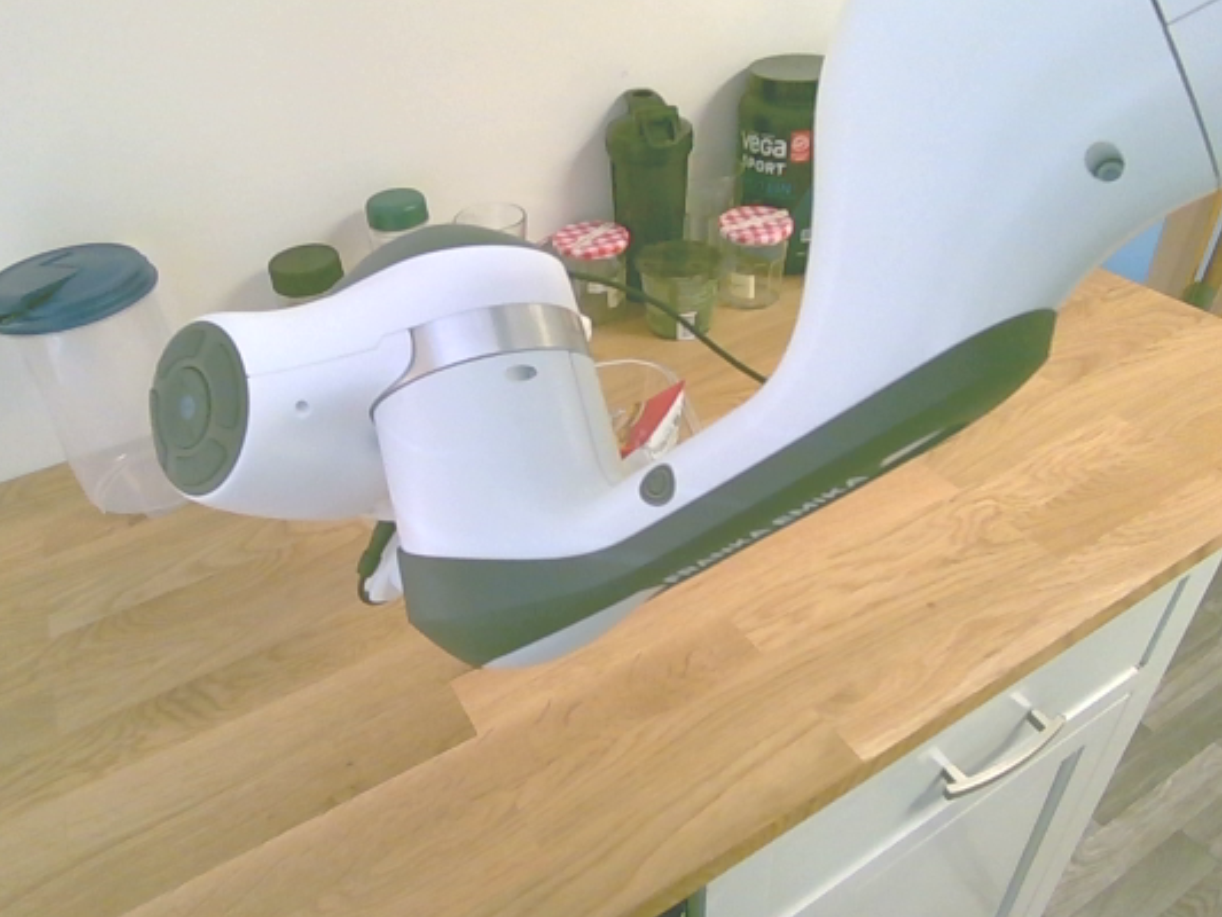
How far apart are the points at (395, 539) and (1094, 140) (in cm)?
40.0
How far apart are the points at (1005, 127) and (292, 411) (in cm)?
25.5
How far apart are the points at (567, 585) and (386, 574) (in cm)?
23.3
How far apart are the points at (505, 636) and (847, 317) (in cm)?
16.8
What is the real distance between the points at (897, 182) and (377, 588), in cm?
38.5
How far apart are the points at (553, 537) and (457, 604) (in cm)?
4.4
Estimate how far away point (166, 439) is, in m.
0.37
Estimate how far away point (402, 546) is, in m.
0.52
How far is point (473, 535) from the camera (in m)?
0.33
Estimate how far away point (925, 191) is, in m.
0.23
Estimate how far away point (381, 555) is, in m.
0.51
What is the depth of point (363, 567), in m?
0.51
